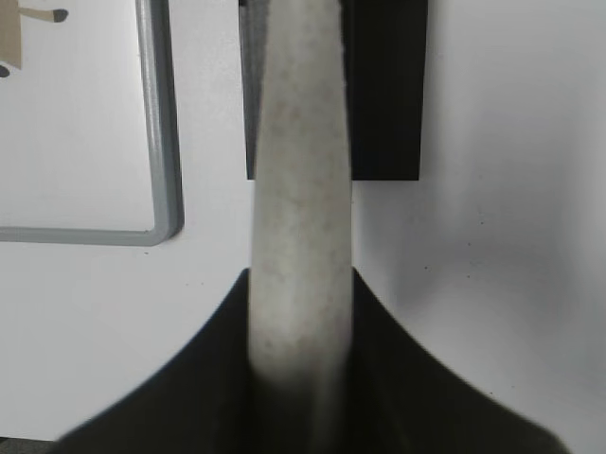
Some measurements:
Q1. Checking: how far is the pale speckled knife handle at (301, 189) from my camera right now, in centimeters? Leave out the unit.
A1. 7.4

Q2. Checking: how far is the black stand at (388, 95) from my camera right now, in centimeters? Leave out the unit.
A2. 19.7

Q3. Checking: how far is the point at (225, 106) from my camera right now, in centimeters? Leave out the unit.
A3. 20.9

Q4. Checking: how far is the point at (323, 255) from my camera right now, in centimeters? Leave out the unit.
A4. 7.5

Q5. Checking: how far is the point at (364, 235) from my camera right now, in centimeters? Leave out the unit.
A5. 21.9

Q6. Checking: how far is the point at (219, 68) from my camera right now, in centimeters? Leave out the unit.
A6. 20.5

